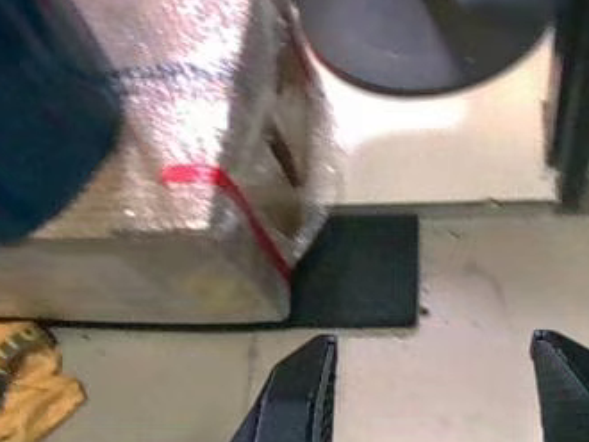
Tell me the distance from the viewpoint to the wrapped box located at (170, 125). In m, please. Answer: Somewhere near 0.64 m.
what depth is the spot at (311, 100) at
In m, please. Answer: I'd say 0.84 m.
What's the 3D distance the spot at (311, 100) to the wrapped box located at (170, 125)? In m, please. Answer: Just about 0.24 m.
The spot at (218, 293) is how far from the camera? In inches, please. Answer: I'd estimate 28 in.
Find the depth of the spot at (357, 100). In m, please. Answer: I'd estimate 0.90 m.
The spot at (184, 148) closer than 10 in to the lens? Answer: No.
